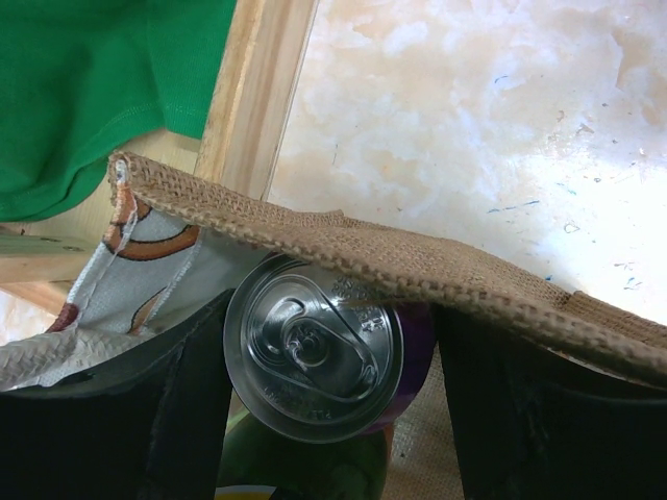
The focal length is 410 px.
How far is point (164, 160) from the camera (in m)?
0.264
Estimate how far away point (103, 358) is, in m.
0.098
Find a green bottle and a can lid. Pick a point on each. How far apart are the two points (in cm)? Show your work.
Green bottle: pixel (299, 468), depth ≈ 13.4 cm
Can lid: pixel (316, 361), depth ≈ 11.3 cm
Gap across the image ≈ 4.2 cm
Depth gap = 13.4 − 11.3 = 2.1 cm
Distance = √(gap across the image² + depth gap²) = √(4.2² + 2.1²) = 4.7 cm
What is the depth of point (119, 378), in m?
0.075
